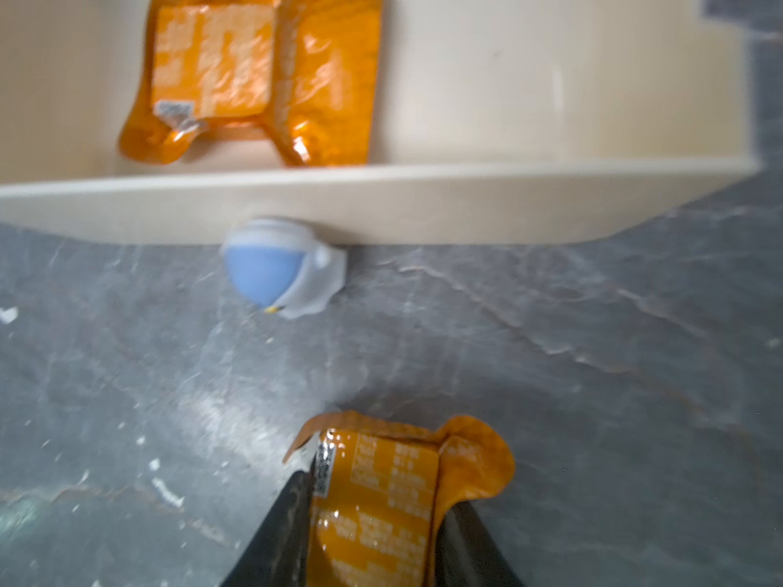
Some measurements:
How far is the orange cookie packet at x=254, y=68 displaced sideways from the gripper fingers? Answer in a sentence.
The arm's lateral step to align the jaws with the orange cookie packet at x=254, y=68 is 3.6 centimeters to the left.
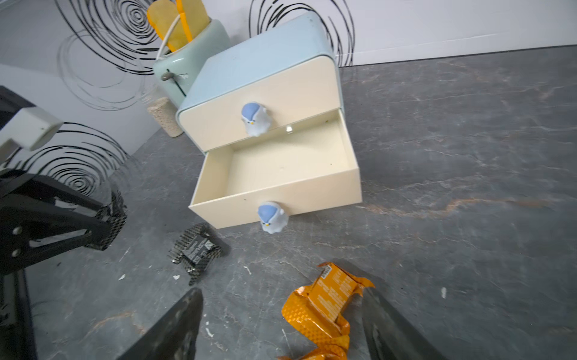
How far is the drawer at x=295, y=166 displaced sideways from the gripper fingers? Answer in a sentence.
The arm's lateral step to align the jaws with the drawer at x=295, y=166 is 1.4 centimeters to the right.
